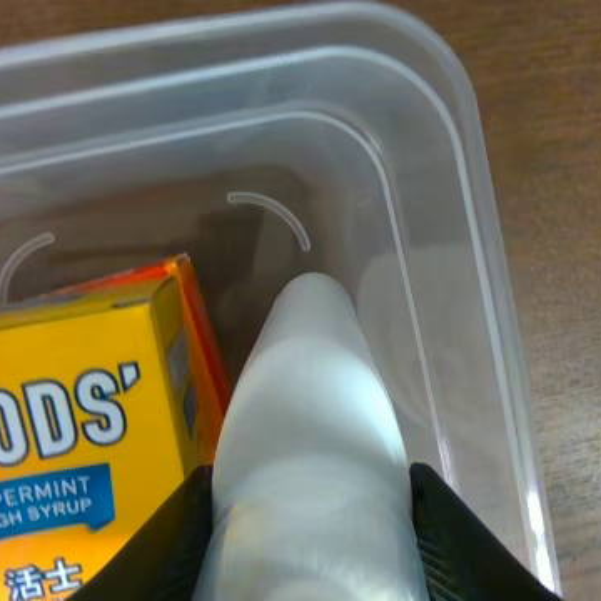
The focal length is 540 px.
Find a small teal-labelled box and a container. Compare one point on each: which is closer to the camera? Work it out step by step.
Small teal-labelled box: pixel (34, 503), depth ≈ 9.7 cm
Container: pixel (267, 132), depth ≈ 17.9 cm
Depths: 9.7 < 17.9
Closer to the camera: small teal-labelled box
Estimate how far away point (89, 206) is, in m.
0.173
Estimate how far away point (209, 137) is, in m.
0.177
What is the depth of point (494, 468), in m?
0.207
